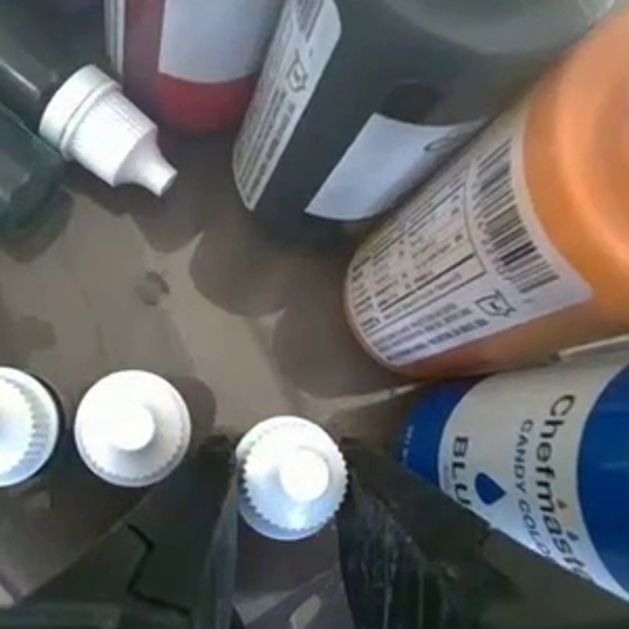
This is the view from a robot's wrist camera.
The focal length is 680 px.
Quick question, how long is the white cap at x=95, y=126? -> ~2.7 cm
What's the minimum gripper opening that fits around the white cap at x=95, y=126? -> ~1.5 cm
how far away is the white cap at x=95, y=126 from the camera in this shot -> ~12.6 cm
